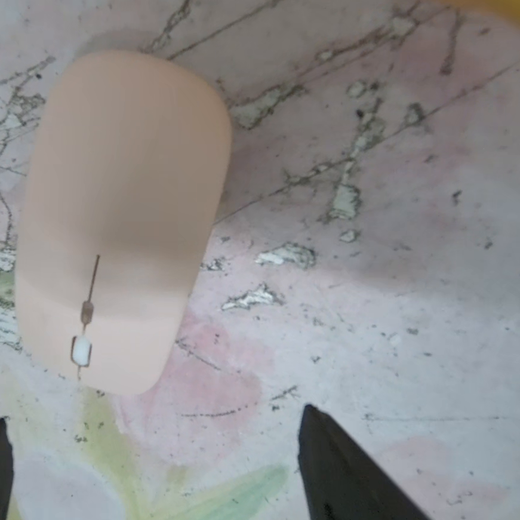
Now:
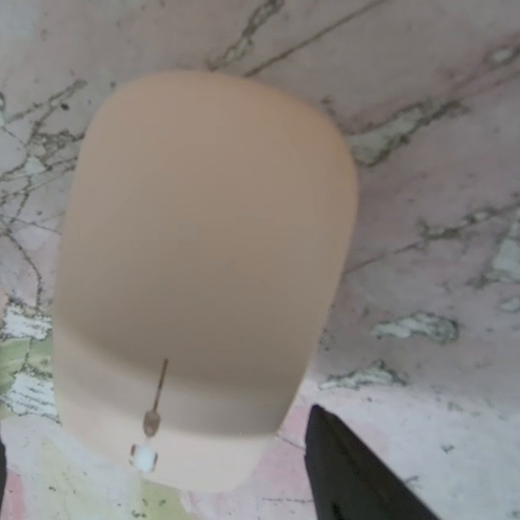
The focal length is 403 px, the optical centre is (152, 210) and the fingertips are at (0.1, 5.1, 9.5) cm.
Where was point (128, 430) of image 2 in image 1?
[69, 322]
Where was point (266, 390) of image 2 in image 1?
[169, 285]
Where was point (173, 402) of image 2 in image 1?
[104, 298]
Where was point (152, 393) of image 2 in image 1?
[87, 287]
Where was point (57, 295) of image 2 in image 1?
[22, 228]
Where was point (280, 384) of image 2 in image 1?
[182, 283]
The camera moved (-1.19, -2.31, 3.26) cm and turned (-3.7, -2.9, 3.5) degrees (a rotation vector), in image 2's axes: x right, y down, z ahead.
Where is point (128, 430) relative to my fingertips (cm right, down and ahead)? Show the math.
Match in image 1: (69, 322)
Lens distortion: small
Corrected for the turn = (69, 322) rotated by (3.7, 2.9, -3.5) degrees = (97, 298)
Disparity in y = 298 − 430 = -132 px
Pixels from centre = 298 − 210 = 88 px
Depth = (focal length × move down − pixels from centre × move ahead) ÷ disparity = (403 × (-2.31) − 88 × 3.26) ÷ (-132) = (-930.93 − 286.88) ÷ (-132) = -1217.81 ÷ (-132) = 9.2 cm
Right of the camera ≈ -0.5 cm
Down from the camera ≈ 4.7 cm
From the fingertips = (right, down, depth) − fingertips = (-0.5, 4.7, 9.2) − (0.1, 5.1, 9.5) = (-0.6, -0.4, -0.3) cm
Is that point where the fingertips would close? yes
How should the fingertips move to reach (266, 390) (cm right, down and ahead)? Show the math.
Match in image 1: (169, 285)
Lens distortion: small
Corrected for the turn = (169, 285) rotated by (3.7, 2.9, -3.5) degrees = (193, 257)
Disparity in y = 257 − 390 = -133 px
Pixels from centre = 257 − 210 = 47 px
Depth = (focal length × move down − pixels from centre × move ahead) ÷ disparity = (403 × (-2.31) − 47 × 3.26) ÷ (-133) = (-930.93 − 153.22) ÷ (-133) = -1084.15 ÷ (-133) = 8.2 cm
Right of the camera ≈ 2.3 cm
Down from the camera ≈ 3.4 cm
From the fingertips = (right, down, depth) − fingertips = (2.3, 3.4, 8.2) − (0.1, 5.1, 9.5) = (2.2, -1.7, -1.3) cm
Is that point where the fingertips would close? no
